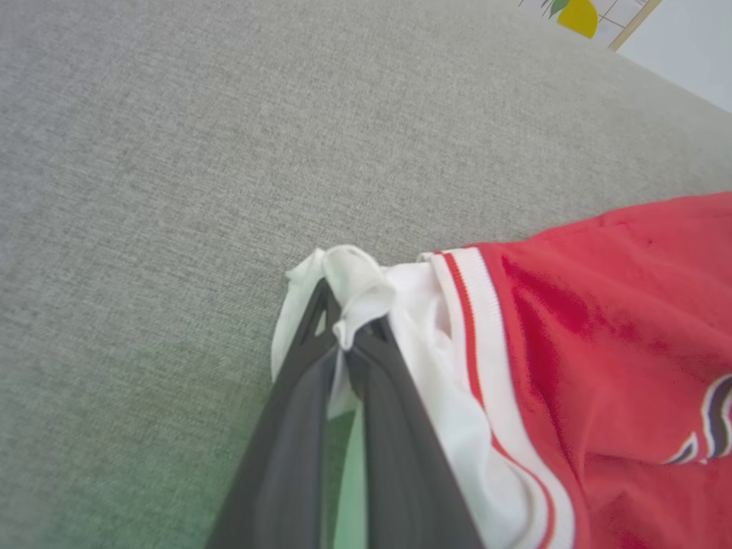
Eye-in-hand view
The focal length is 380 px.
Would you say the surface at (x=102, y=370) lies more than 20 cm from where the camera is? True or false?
False.
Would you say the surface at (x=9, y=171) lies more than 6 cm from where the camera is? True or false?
True.
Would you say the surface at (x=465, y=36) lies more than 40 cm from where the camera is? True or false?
False.
